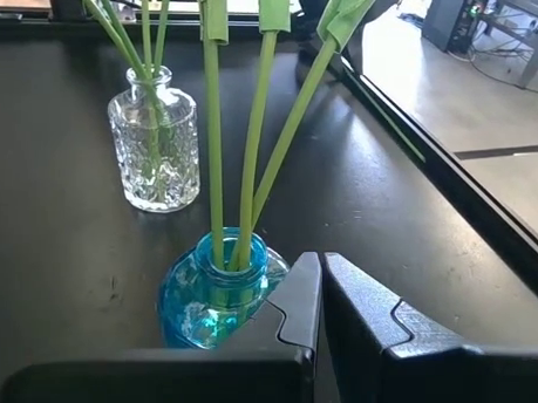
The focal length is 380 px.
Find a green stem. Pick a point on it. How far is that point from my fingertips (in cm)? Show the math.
Where the fingertips would meet: pixel (329, 272), depth ~ 10.9 cm
Green stem: pixel (269, 35), depth ~ 13.5 cm
Forward = object depth - fingertip depth = 13.5 - 10.9 = 2.6 cm
Right of the fingertips ~ -1.9 cm
Down from the fingertips ~ -8.0 cm
Straight-line distance = sqrt(forward**2 + right**2 + down**2) = sqrt(2.6**2 + (-1.9)**2 + (-8.0)**2) = 8.6 cm
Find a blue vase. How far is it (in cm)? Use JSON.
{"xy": [212, 298], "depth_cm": 15.4}
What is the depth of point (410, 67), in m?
2.772
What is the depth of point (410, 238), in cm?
33.0
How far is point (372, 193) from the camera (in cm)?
36.9
